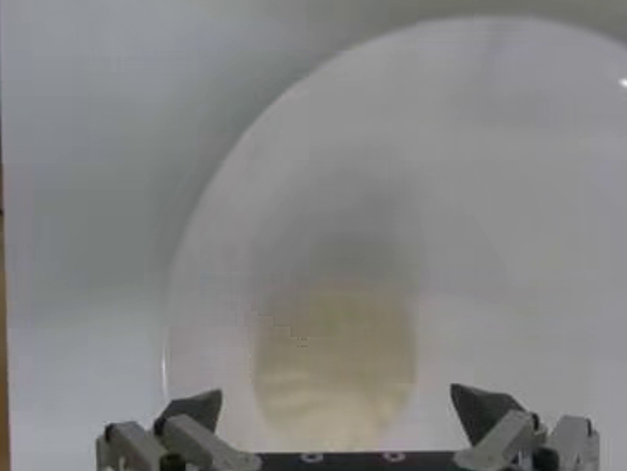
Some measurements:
Give the 3D distance separating pixel (330,286) and pixel (28,45). In millimetres, please. Leave out the unit.
180
How far is it from pixel (595,195) over to pixel (313,468) in millimetres? Leave out the unit.
212
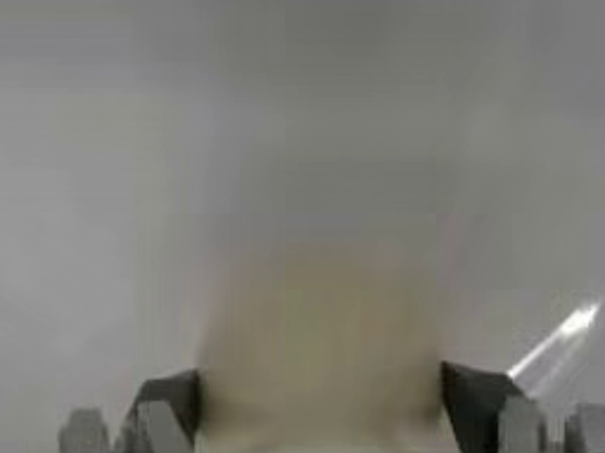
Give the 3D distance separating pixel (181,273) and pixel (274,181). In millimetres, please. Leave out the unit.
40
How far is it from pixel (134,122) over to pixel (293,238) in millimetres? Leave out the unit.
61
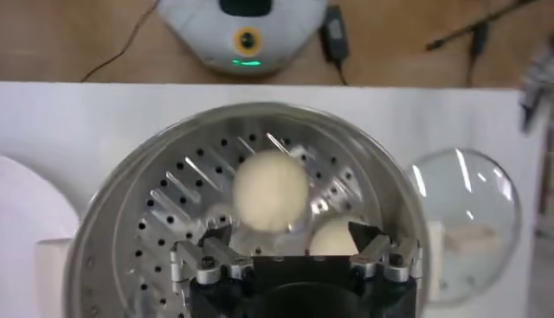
Give the 3D distance separating pixel (396,187) and pixel (267,76). In millimetres, please. Leave out the unit.
988
How far is it from pixel (400,276) over to pixel (383,41) in millimetres? Leave out the unit.
1303
